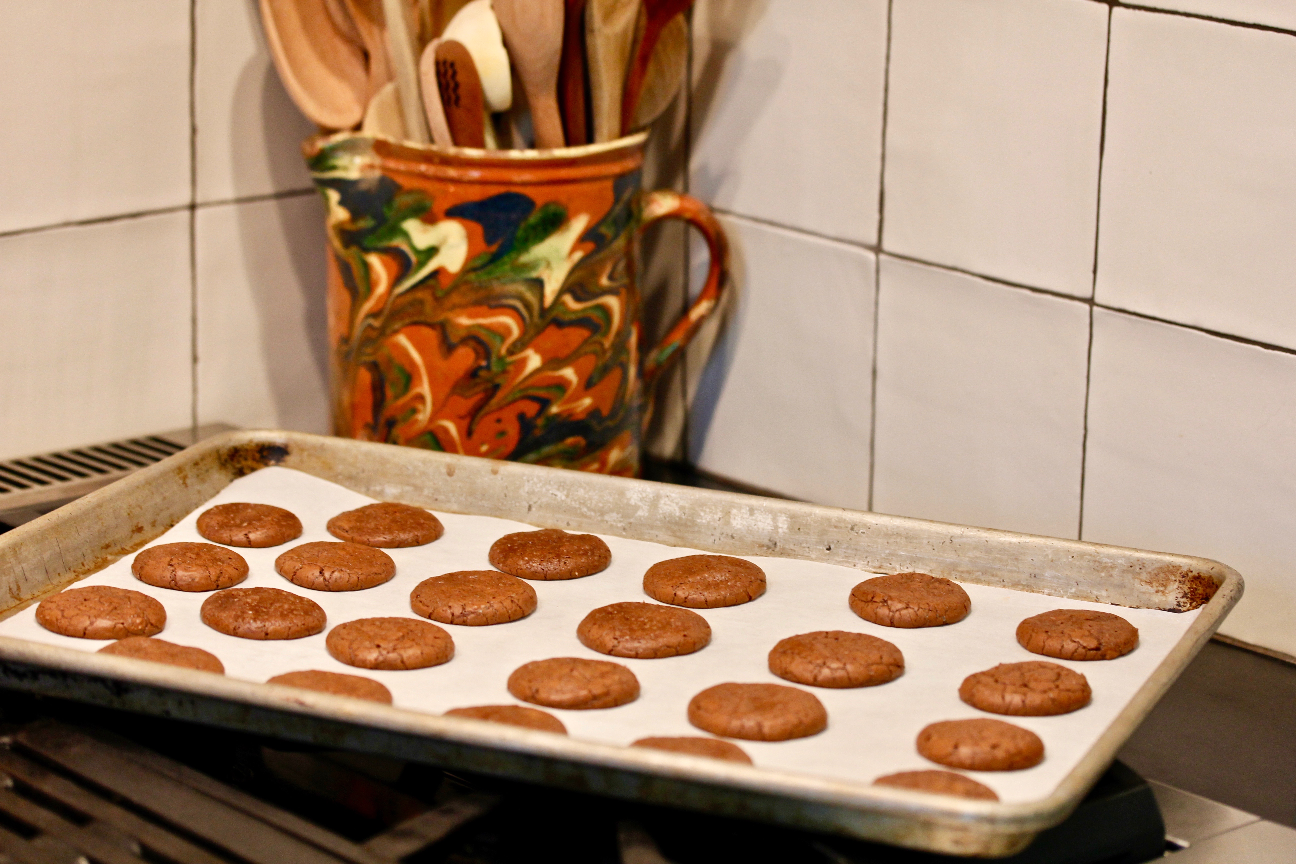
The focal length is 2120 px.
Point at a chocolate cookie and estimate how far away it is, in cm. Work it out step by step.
Position in the image: (757, 711)
Opposite edges: (688, 707), (827, 715)
Apparent span = √((827 - 688)² + (715 - 707)²) = 139 px
Real span ≈ 5.7 cm
Distance = focal length · real span / apparent span = 2120 · 5.7 / 139 = 86.9 cm
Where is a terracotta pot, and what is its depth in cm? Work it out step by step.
Position in the image: (498, 297)
Opposite edges: (331, 242), (677, 355)
Apparent span = √((677 - 331)² + (355 - 242)²) = 364 px
Real span ≈ 18.8 cm
Distance = focal length · real span / apparent span = 2120 · 18.8 / 364 = 109.5 cm
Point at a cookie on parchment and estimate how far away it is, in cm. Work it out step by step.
Position in the image: (836, 659)
Opposite edges: (769, 658), (903, 661)
Apparent span = √((903 - 769)² + (661 - 658)²) = 134 px
Real span ≈ 5.8 cm
Distance = focal length · real span / apparent span = 2120 · 5.8 / 134 = 91.8 cm
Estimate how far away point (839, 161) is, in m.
1.120
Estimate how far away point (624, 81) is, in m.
1.099
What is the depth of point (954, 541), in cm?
99.0
